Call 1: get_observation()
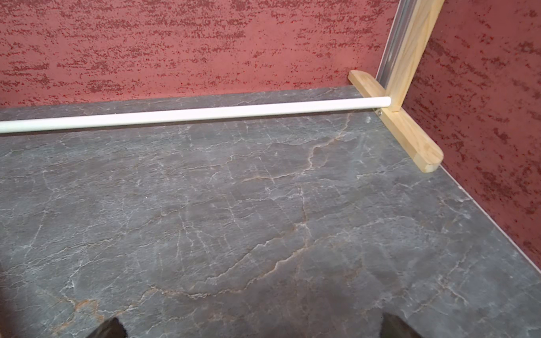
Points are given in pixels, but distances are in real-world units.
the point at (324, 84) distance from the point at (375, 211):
10.8 inches
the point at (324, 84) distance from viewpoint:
18.8 inches
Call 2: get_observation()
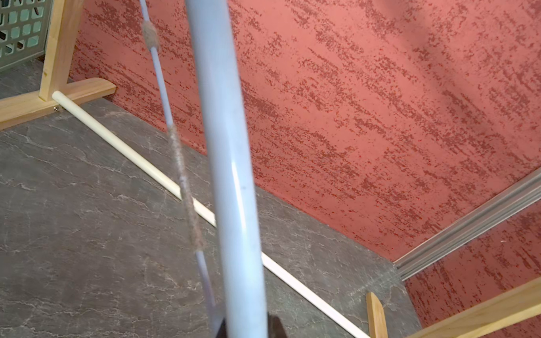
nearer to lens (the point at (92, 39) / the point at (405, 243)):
The point at (92, 39)
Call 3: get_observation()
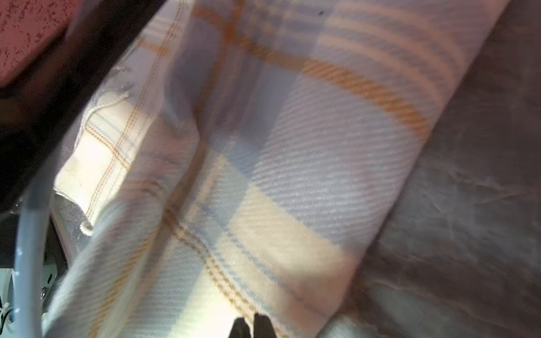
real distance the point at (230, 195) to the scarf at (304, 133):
1.8 inches
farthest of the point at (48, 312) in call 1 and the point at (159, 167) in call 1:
The point at (159, 167) in call 1
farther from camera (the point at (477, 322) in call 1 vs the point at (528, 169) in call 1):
The point at (528, 169) in call 1
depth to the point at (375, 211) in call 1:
10.4 inches
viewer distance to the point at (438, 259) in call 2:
26.0 inches
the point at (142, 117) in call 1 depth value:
13.6 inches
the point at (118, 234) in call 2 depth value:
11.2 inches
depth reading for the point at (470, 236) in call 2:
24.4 inches
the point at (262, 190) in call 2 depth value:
20.7 inches
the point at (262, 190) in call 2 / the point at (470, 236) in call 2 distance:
18.7 inches
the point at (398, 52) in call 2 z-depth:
17.2 inches
